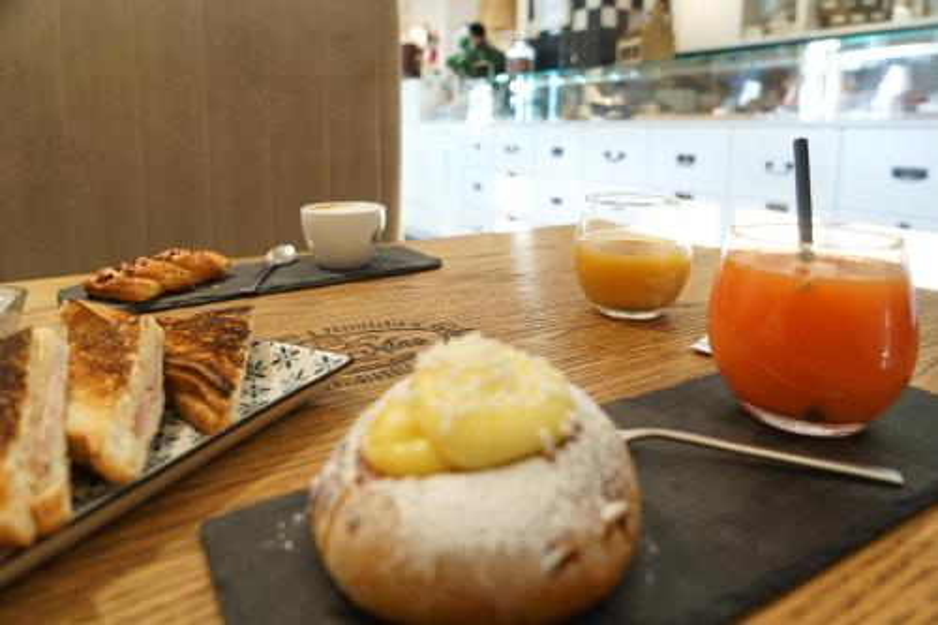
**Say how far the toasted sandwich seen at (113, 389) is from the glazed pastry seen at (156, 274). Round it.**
around 13 inches

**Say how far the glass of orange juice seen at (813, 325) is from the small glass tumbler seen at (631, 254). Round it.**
around 9 inches

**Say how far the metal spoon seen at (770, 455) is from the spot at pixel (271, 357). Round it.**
around 11 inches

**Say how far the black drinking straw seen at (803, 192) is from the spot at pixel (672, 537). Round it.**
around 8 inches

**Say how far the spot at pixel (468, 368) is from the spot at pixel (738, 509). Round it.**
around 5 inches

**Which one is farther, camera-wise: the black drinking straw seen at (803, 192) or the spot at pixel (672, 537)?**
the black drinking straw seen at (803, 192)

